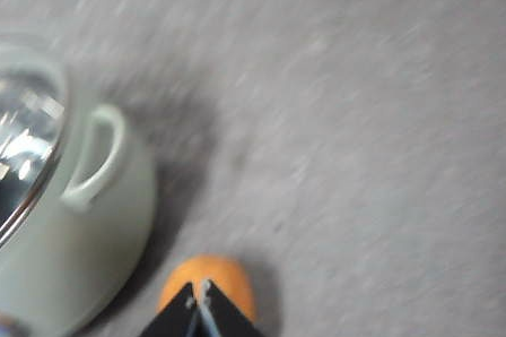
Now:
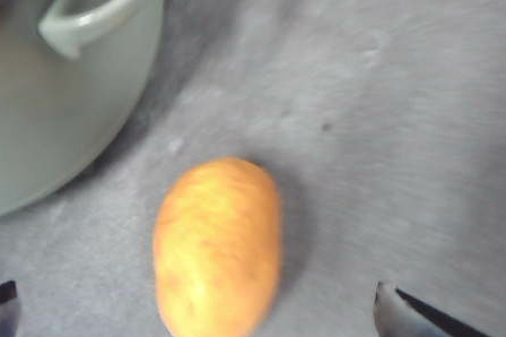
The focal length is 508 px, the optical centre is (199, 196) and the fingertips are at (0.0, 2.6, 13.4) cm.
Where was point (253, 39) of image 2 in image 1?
[220, 184]
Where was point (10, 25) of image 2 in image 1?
[44, 198]
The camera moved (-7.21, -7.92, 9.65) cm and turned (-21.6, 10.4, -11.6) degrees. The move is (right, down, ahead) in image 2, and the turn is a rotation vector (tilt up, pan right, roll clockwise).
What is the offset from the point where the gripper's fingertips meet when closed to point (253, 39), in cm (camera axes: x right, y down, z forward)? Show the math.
In image 1: (220, 184)
Lens distortion: small
With the camera's turn undone = (220, 184) rotated by (21.6, -10.4, 11.6) degrees = (148, -24)
Parallax in x = 148 − 253 = -105 px
Pixels from centre = 148 − 199 = -51 px
Depth = (focal length × move right − pixels from centre × move ahead) ÷ parallax = (508 × (-7.21) − (-51) × 9.65) ÷ (-105) = (-3662.68 − (-492.15)) ÷ (-105) = -3170.53 ÷ (-105) = 30.2 cm
Right of the camera = (x − centre x) × depth ÷ focal length = (253 − 199) × 30.2 ÷ 508 = 3.2 cm
Down from the camera = (y − centre y) × depth ÷ focal length = (39 − 196) × 30.2 ÷ 508 = -9.3 cm
From the fingertips = (right, down, depth) − fingertips = (3.2, -9.3, 30.2) − (0.0, 2.6, 13.4) = (3.2, -11.9, 16.8) cm
If I closed now, would that point be between the fingertips? no
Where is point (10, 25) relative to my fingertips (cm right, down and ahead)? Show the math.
In image 1: (44, 198)
Lens distortion: small
With the camera's turn undone = (44, 198) rotated by (21.6, -10.4, 11.6) degrees = (-59, -59)
Parallax in y = -59 − 25 = -84 px
Pixels from centre = -59 − 196 = -255 px
Depth = (focal length × move down − pixels from centre × move ahead) ÷ parallax = (508 × (-7.92) − (-255) × 9.65) ÷ (-84) = (-4023.36 − (-2460.75)) ÷ (-84) = -1562.61 ÷ (-84) = 18.6 cm
Right of the camera = (x − centre x) × depth ÷ focal length = (10 − 199) × 18.6 ÷ 508 = -6.9 cm
Down from the camera = (y − centre y) × depth ÷ focal length = (25 − 196) × 18.6 ÷ 508 = -6.3 cm
From the fingertips = (right, down, depth) − fingertips = (-6.9, -6.3, 18.6) − (0.0, 2.6, 13.4) = (-6.9, -8.9, 5.2) cm
If I closed now, would that point be between the fingertips? no
